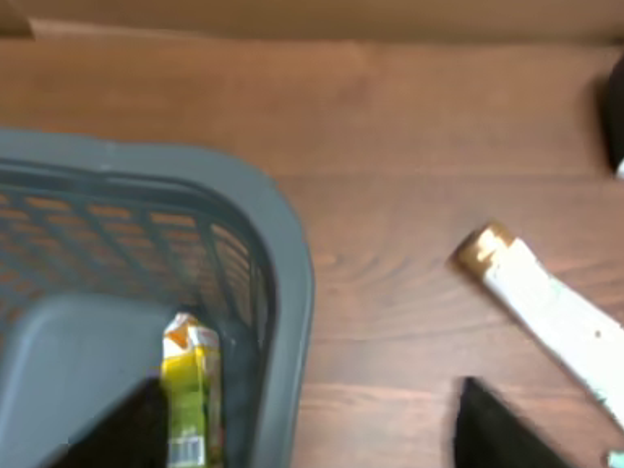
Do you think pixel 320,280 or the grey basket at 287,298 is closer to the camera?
the grey basket at 287,298

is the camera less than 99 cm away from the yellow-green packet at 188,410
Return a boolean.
true

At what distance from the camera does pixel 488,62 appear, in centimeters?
about 58.6 cm

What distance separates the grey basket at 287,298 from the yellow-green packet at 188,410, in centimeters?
about 21.4 cm

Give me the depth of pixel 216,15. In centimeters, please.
about 58.9 cm

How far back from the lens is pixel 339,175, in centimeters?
about 54.6 cm

